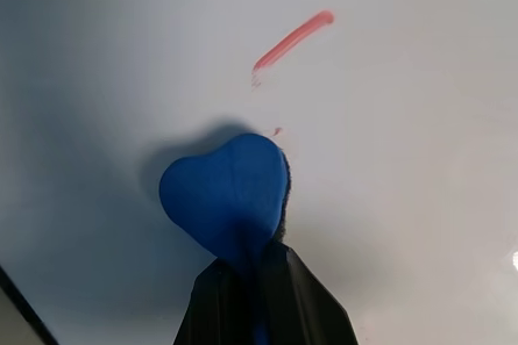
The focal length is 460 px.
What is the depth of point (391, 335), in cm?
15.6
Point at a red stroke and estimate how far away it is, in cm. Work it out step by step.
Position in the image: (290, 41)
Endpoints: (254, 67), (332, 12)
Size in the image = √((332 − 254)² + (67 − 12)²) = 95 px
Actual size ≈ 2.6 cm
Depth = focal length × actual size ÷ size in the image = 460 × 2.6 ÷ 95 = 12.6 cm
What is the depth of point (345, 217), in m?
0.146
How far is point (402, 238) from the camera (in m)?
0.145
